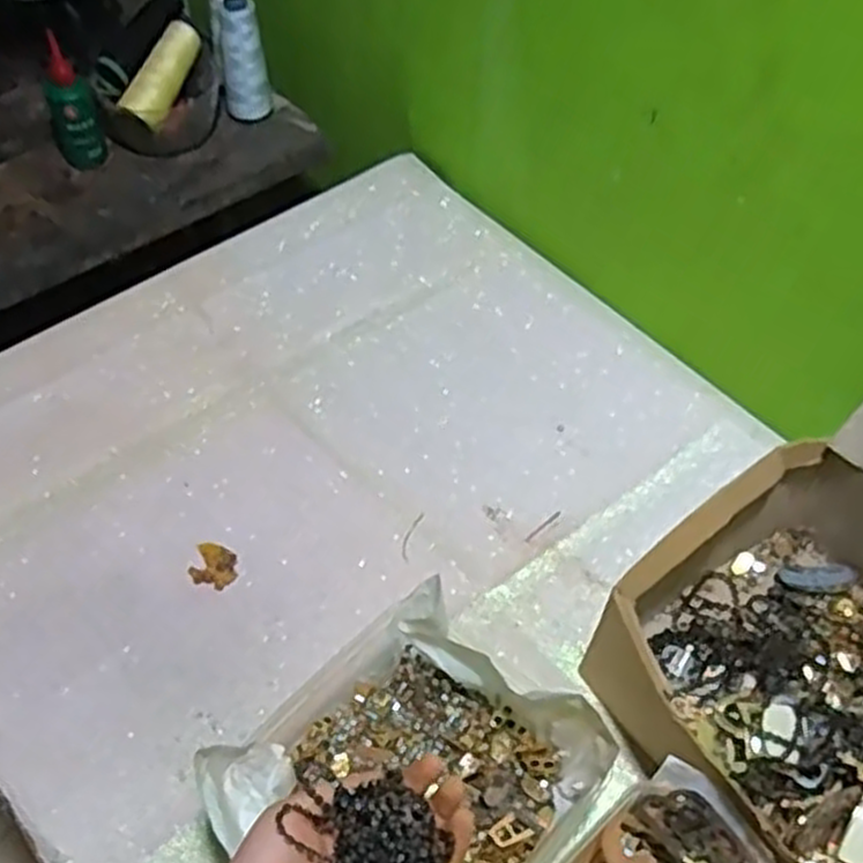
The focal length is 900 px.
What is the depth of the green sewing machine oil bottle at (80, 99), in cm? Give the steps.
Opposite edges: (51, 30), (88, 170)
True size ≈ 13.7 cm
Size in pixels = sqrt((88 - 51)^2 + (170 - 30)^2) = 145 px
Depth = focal length * true size / size in pixels = 900 * 13.7 / 145 = 85.0 cm
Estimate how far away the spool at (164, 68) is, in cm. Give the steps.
Opposite edges: (195, 28), (135, 118)
True size ≈ 10.5 cm
Size in pixels = sqrt((195 - 135)^2 + (118 - 28)^2) = 108 px
Depth = focal length * true size / size in pixels = 900 * 10.5 / 108 = 87.5 cm
